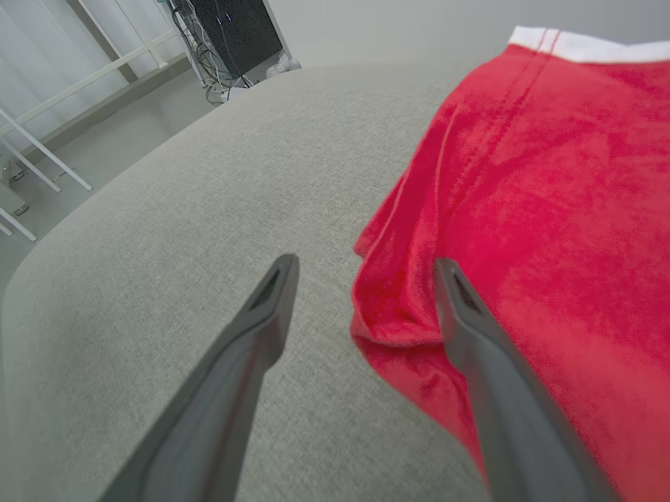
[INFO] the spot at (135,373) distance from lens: 20 cm.
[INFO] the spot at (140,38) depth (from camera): 257 cm.
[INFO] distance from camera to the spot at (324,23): 83 cm.
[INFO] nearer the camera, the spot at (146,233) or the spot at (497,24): The spot at (146,233).
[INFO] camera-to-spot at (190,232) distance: 27 cm.
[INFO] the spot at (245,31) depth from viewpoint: 185 cm.
